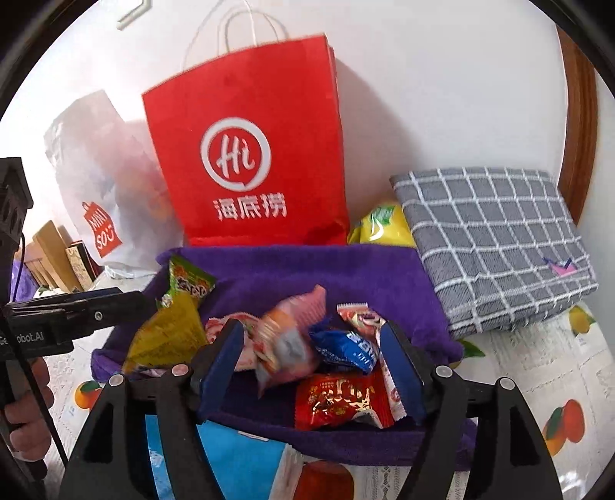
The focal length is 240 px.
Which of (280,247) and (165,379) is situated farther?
(280,247)

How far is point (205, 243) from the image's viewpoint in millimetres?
311

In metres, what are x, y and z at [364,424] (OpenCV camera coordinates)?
(0.036, 0.111, 0.132)

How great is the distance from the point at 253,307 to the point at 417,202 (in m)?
0.232

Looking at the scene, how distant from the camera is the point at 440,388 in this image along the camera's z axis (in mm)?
63

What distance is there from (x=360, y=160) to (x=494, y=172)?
0.218 m

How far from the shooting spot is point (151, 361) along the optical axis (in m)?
0.139

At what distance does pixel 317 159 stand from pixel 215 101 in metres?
0.128

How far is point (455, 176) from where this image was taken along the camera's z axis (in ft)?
0.904

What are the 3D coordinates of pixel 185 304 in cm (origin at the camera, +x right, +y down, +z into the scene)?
(-10.2, 3.4, 16.9)

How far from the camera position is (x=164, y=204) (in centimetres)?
30.3

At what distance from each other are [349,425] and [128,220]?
1.181 ft

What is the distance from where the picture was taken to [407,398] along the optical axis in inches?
2.87

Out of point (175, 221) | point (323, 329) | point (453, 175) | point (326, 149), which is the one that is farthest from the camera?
point (175, 221)

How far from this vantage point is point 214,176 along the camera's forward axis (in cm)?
24.5

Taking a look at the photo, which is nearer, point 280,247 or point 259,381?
point 259,381

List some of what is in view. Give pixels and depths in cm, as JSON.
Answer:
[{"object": "yellow packet", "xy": [384, 227], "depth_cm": 27.8}, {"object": "blue packet", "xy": [346, 346], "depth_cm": 15.6}, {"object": "blurred pink packet", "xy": [285, 339], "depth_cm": 14.8}, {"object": "folded grey checked cloth", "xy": [496, 239], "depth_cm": 23.2}, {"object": "red packet", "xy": [342, 400], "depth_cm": 14.1}, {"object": "red paper bag", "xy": [250, 162], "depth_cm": 23.0}]

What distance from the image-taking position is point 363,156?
12.34 inches
